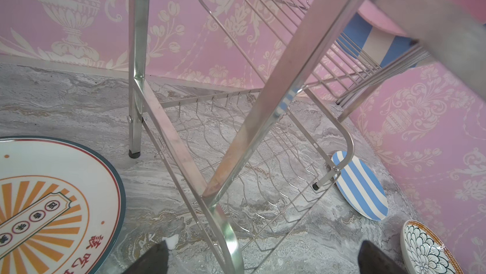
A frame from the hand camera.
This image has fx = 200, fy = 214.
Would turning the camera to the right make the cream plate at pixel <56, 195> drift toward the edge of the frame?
Yes

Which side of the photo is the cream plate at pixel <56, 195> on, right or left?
Left

